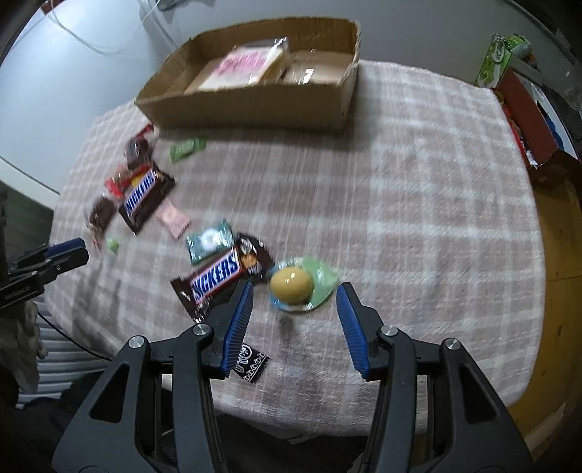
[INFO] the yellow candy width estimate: 32 millimetres.
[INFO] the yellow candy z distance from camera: 149 millimetres.
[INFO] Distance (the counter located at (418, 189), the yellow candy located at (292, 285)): 135 millimetres.
